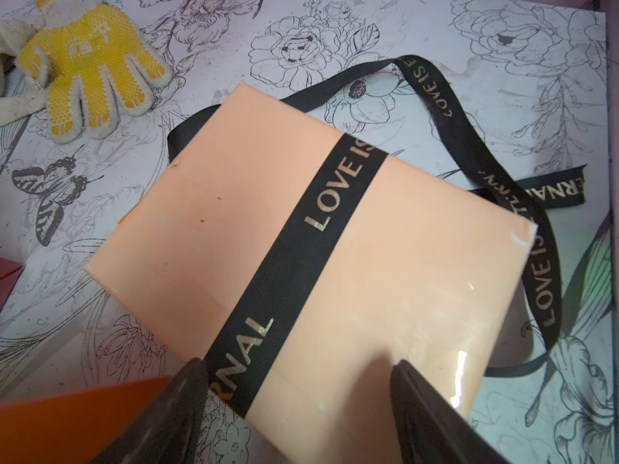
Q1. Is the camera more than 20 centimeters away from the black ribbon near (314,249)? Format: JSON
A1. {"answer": false}

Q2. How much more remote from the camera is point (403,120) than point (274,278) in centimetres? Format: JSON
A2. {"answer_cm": 11.6}

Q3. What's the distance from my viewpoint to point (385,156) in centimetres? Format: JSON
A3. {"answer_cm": 13.3}

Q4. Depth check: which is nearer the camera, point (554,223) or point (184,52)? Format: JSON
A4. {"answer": "point (554,223)"}

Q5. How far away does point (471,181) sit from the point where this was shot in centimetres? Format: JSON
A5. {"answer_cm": 20.2}

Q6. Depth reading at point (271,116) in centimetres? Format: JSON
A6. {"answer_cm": 14.7}

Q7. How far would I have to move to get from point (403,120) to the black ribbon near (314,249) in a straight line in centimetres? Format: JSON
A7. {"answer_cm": 16.8}

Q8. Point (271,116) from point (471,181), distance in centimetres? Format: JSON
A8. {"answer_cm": 15.7}

